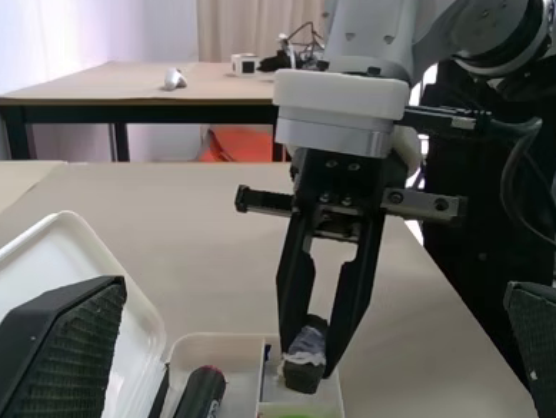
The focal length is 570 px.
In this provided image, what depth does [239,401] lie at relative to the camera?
0.863 ft

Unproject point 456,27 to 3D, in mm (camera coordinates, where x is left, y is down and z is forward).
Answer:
(-97, -97, 312)

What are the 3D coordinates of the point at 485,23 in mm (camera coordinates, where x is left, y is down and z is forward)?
(-115, -102, 320)

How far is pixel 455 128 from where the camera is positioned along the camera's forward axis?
25.7 cm

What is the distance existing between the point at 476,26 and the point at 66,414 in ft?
1.026

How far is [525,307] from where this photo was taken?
0.317ft

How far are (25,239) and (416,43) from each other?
20.3 cm

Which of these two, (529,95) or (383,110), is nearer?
(383,110)

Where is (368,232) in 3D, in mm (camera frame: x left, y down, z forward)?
(-41, 11, 253)

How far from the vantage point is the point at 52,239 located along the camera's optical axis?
0.822ft

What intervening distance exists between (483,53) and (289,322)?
8.22 inches

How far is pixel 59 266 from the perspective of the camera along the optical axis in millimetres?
246

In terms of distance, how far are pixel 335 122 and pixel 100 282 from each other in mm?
155

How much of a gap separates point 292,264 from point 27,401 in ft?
0.641

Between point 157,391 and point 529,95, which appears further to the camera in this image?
point 529,95

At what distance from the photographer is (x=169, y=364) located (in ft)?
0.897

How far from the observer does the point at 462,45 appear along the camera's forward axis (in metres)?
0.328

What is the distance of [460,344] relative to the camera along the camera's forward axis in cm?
32.4

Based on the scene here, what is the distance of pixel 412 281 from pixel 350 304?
174mm

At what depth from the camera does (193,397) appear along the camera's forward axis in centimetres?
23.8
